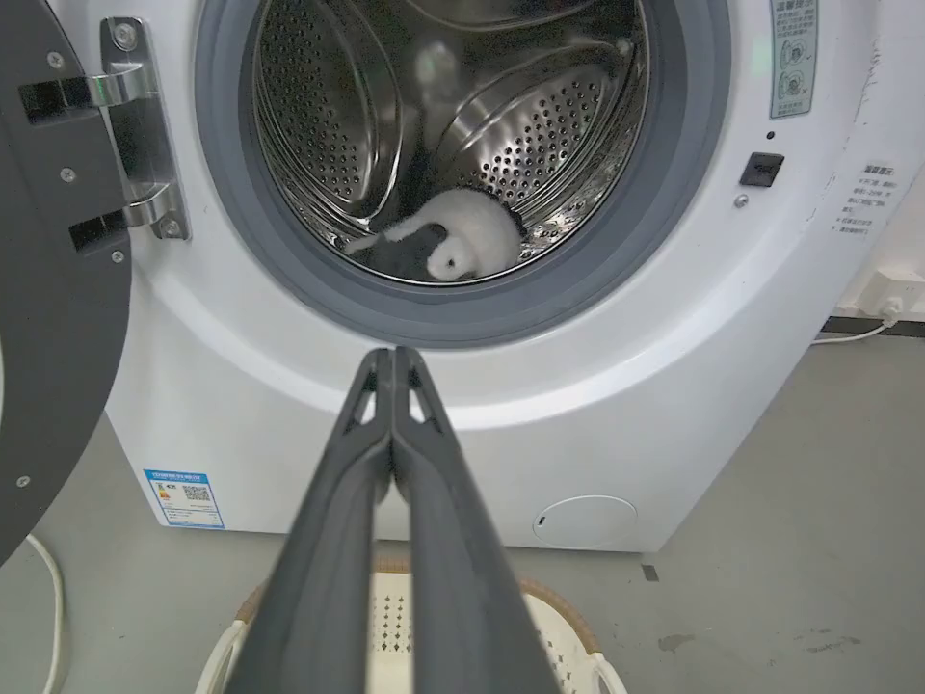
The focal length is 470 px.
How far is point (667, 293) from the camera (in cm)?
36.6
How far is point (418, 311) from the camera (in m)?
0.419
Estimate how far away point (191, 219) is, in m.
0.346
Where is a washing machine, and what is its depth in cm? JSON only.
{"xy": [96, 172], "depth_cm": 26.9}
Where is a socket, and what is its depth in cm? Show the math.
Location: (893, 282)
Opposite edges: (876, 316), (906, 270)
Size in pixels = sqrt((906 - 876)^2 + (316 - 270)^2) = 55 px
Actual size ≈ 10.7 cm
Depth = focal length * actual size / size in pixels = 470 * 10.7 / 55 = 91.4 cm
